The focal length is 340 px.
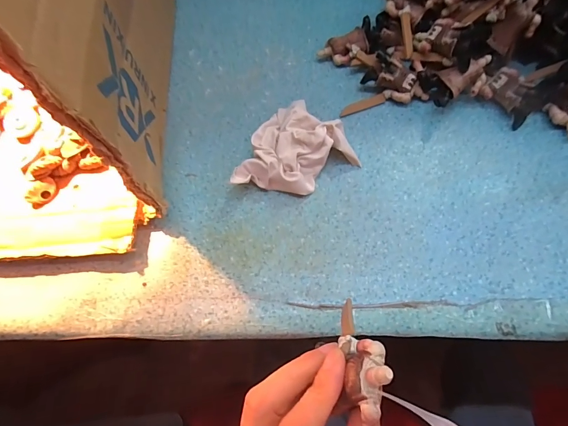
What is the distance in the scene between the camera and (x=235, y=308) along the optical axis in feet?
0.813

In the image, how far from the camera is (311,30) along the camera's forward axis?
13.74 inches

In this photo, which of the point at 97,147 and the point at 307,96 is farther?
the point at 307,96

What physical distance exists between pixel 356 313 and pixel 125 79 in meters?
0.229

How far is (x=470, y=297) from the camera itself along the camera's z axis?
0.237m

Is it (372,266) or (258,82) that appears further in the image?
(258,82)

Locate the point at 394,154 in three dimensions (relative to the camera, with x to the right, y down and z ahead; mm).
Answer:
(95, -50, 285)

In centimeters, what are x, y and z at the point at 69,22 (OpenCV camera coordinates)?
(-10.6, -9.4, 16.8)

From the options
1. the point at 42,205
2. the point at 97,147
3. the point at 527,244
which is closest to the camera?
the point at 97,147

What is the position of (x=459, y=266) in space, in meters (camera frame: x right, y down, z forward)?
(0.130, 0.039, 0.246)

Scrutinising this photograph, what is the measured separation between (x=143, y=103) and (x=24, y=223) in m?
0.134

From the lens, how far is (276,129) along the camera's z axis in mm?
278

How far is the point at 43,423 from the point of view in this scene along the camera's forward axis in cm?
70.8

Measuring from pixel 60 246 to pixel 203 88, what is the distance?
18.5 centimetres

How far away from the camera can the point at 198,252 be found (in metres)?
0.265

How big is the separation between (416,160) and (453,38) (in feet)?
0.336

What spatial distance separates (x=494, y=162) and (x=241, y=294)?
0.232 meters

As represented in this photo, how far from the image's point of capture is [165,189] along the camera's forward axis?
28.7 cm

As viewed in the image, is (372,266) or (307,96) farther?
(307,96)

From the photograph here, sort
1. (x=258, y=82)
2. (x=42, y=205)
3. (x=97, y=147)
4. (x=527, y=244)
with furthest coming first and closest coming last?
(x=258, y=82), (x=42, y=205), (x=527, y=244), (x=97, y=147)

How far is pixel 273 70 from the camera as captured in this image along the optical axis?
0.330 metres

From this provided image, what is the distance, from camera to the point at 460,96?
0.985 feet

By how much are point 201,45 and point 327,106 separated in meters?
0.153
